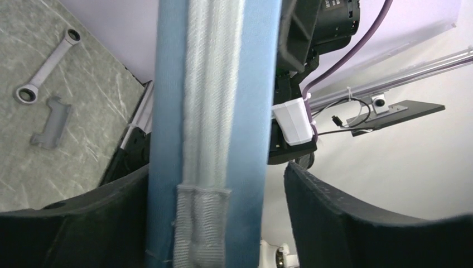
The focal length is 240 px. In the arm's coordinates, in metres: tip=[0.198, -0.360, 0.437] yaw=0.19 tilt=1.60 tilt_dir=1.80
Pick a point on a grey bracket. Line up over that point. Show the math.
Grey bracket: at (46, 139)
Going straight down, the gripper lands: left of the image
Gap right in the image: about 0.002 m
Gap up in the image: about 0.196 m
Image right, in the arm's axes = (cos(yaw), sin(yaw)) = (cos(0.19), sin(0.19)) = (0.982, 0.189)
Image up, in the arm's axes = (-sin(yaw), cos(yaw)) = (-0.189, 0.982)
Move = gap right * image right + gap up * image up = 0.002 * (0.982, 0.189) + 0.196 * (-0.189, 0.982) = (-0.035, 0.193) m
Target = tip + move = (0.198, -0.360) + (-0.035, 0.193) = (0.163, -0.167) m
Distance to move = sqrt((-0.035)^2 + 0.193^2) = 0.196 m
Lined up before moving (within 0.02 m)? 0.196 >= 0.02, so no
